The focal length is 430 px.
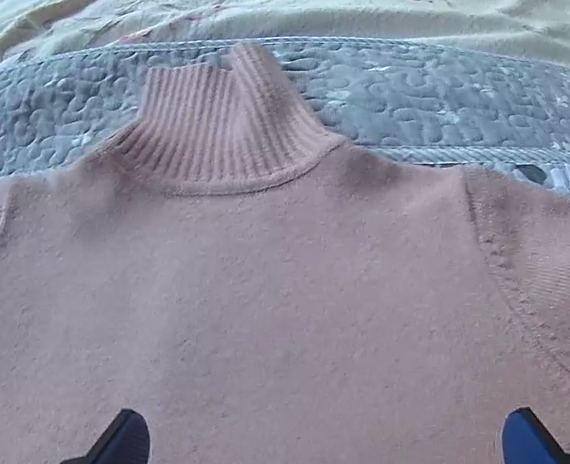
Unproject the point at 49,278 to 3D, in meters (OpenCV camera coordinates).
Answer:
(-0.153, 0.024, 0.249)

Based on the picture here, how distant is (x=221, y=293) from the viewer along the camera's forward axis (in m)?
0.24

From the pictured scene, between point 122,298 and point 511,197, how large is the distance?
10.34 inches

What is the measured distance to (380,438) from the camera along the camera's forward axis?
7.40 inches

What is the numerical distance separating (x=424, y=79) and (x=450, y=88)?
0.03m

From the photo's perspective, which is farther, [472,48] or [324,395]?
[472,48]

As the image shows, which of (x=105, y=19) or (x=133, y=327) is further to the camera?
(x=105, y=19)

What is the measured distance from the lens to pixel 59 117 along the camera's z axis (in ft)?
1.15

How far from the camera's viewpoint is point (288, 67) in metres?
0.39

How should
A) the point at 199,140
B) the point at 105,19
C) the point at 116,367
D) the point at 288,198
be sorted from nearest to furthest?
the point at 116,367 → the point at 288,198 → the point at 199,140 → the point at 105,19

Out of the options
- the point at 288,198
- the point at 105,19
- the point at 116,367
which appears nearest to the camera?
the point at 116,367

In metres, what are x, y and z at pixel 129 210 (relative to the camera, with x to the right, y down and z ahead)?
(-0.106, -0.017, 0.282)

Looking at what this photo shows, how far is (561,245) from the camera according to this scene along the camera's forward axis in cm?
24.7

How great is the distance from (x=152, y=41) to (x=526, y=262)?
0.39 m

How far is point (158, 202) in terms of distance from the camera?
28.6cm

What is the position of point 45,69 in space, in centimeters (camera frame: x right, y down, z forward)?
(-24.0, -16.9, 36.4)

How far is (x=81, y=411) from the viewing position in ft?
0.65

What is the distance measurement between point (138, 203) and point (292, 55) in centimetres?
21.4

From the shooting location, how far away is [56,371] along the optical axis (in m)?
0.21

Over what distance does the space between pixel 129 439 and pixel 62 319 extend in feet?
0.53

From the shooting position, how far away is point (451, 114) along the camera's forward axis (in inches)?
13.24

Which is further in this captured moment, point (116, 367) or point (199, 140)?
point (199, 140)

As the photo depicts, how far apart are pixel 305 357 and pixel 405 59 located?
0.31m
